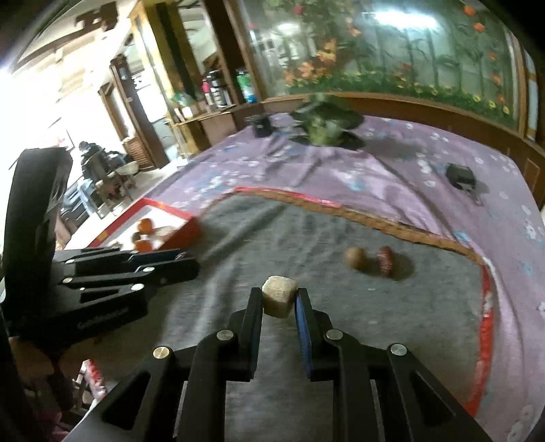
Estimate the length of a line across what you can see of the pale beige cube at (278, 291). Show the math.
Real span ~ 2.4 cm
Edge pixels: (271, 316), (283, 276)
Span in pixels = sqrt((283 - 271)**2 + (316 - 276)**2) = 42 px
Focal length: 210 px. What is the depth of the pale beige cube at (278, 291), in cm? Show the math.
Distance = focal length * real span / span in pixels = 210 * 2.4 / 42 = 12.0 cm
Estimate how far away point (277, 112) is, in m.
1.319
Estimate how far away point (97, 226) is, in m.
2.433
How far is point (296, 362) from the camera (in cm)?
14.6
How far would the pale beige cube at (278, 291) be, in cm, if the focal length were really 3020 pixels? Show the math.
Distance = focal length * real span / span in pixels = 3020 * 2.4 / 42 = 172.6 cm
